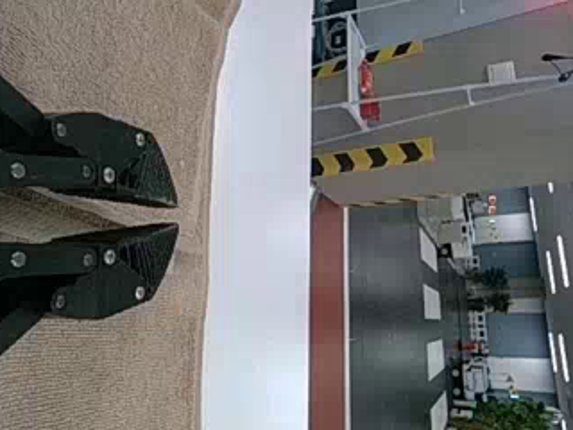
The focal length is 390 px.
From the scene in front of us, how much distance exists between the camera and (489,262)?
44.373 ft

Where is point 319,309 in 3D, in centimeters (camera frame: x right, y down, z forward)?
(23.0, 64.3, 265.6)

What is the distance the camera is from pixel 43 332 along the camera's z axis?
0.678 feet

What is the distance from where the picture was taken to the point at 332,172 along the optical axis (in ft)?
7.57

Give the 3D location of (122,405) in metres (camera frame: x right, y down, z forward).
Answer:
(-0.099, 0.115, 0.240)

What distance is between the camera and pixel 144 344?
0.845 feet

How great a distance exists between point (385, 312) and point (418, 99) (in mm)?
2611

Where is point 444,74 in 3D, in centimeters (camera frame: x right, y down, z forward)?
(86.3, -76.5, 205.8)

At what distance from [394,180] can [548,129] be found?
0.87 meters

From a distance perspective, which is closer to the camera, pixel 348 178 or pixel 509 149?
pixel 509 149

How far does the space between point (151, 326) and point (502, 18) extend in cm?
238.2

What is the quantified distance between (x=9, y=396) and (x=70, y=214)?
9.4 centimetres

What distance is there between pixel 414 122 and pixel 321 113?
55.9 cm

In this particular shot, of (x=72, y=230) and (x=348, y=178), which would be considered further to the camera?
(x=348, y=178)

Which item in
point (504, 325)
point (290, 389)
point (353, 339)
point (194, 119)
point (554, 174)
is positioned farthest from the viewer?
point (504, 325)

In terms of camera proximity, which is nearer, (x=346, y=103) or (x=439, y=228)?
(x=346, y=103)

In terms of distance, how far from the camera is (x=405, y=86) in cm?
215.5

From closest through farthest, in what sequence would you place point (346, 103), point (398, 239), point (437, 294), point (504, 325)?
point (346, 103)
point (398, 239)
point (437, 294)
point (504, 325)

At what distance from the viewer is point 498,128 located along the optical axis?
6.077ft

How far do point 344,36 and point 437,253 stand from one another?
6785 millimetres

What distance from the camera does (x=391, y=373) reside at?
4007 millimetres

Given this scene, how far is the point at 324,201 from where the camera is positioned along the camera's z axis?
9.398 feet

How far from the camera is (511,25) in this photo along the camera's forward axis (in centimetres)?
194.2
